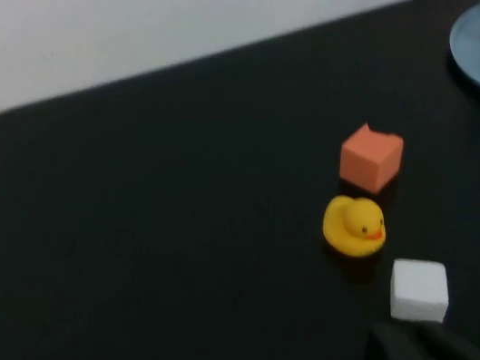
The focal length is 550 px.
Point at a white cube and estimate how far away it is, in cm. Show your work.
Position in the image: (419, 288)
Edge pixels: (418, 320), (420, 261)
Size in the image = sqrt((420 - 418)^2 + (320 - 261)^2) = 59 px
Real size ≈ 4.4 cm
Depth = focal length * real size / size in the image = 550 * 4.4 / 59 = 41.0 cm
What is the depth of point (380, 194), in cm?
48.8
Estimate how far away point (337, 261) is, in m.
0.449
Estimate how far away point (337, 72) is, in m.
0.618
